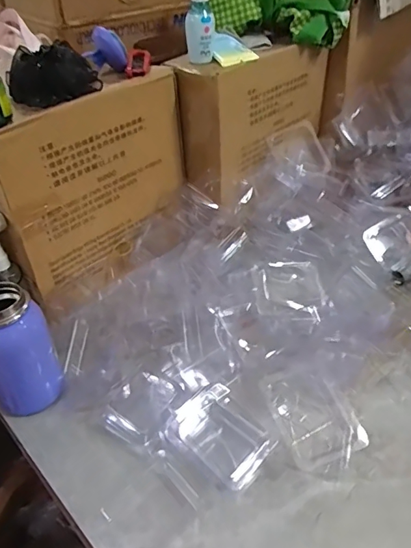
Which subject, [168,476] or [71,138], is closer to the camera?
[168,476]

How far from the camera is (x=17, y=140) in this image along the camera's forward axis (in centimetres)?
47.9

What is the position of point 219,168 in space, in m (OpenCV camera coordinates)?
(0.020, -0.157, 0.668)

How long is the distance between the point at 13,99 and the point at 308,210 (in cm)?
43.9

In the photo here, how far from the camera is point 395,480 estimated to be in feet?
1.427

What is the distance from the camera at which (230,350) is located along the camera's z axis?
53.5cm

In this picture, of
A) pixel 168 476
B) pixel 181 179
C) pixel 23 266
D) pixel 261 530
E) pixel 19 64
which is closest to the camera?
pixel 261 530

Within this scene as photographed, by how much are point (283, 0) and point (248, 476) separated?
64.3 centimetres

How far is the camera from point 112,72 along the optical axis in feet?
2.064

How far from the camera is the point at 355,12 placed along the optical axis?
27.99 inches

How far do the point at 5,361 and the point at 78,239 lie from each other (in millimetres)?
199

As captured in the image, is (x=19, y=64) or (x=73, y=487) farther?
(x=19, y=64)

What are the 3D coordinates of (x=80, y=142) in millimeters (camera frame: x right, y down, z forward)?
(-154, -163, 544)

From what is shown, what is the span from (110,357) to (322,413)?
0.243m

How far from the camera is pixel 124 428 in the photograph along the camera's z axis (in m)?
0.484

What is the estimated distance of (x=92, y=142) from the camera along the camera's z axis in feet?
1.827

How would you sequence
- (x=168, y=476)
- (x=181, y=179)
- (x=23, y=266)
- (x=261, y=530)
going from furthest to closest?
(x=181, y=179) > (x=23, y=266) > (x=168, y=476) > (x=261, y=530)

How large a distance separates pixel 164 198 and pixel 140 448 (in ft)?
1.230

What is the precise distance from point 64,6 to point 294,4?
1.187 feet

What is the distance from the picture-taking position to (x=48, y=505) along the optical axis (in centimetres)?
73.0

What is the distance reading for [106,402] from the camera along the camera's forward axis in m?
0.502

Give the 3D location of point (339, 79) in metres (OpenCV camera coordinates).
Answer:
(0.225, -0.330, 0.774)

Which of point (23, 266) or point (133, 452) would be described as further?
point (23, 266)
